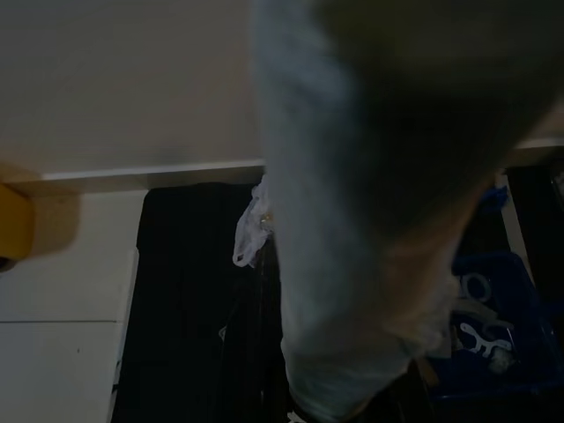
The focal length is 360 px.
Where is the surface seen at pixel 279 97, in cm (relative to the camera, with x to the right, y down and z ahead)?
(-0.1, -1.5, 4.7)

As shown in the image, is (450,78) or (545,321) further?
(545,321)

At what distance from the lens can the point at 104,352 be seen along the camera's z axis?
77.8cm

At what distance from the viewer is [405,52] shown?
0.121 feet

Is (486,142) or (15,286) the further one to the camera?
(15,286)

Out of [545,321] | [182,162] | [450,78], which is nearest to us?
[450,78]

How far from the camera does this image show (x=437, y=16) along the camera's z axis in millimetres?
34

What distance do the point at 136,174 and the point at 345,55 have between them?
2.863 feet

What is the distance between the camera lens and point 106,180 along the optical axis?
2.820 ft

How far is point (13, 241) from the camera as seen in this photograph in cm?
84.5

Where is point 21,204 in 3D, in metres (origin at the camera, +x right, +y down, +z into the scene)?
(-0.655, -0.016, 0.884)

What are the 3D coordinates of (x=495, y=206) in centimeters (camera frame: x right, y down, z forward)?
(45.9, -1.0, 77.7)

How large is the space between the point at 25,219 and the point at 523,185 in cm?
118.1

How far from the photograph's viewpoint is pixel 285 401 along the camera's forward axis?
6.4 centimetres

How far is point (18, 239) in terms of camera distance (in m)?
0.86

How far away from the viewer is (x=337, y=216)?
49 millimetres

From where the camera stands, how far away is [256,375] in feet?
0.21

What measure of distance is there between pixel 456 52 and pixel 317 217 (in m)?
0.03

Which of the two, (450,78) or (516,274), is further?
(516,274)

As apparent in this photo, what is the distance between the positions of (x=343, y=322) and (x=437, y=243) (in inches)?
0.72

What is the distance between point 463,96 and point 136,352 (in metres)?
0.86

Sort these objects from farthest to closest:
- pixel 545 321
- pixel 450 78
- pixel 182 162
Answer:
pixel 182 162 > pixel 545 321 > pixel 450 78

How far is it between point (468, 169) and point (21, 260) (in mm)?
1077
